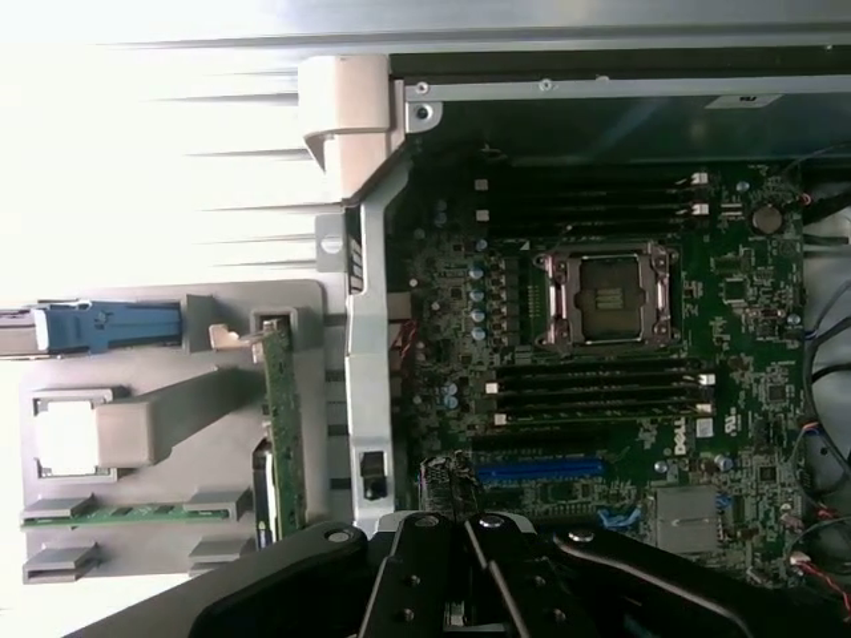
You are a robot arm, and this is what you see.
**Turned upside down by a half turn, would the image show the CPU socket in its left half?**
yes

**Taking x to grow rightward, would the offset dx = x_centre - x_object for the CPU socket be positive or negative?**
negative

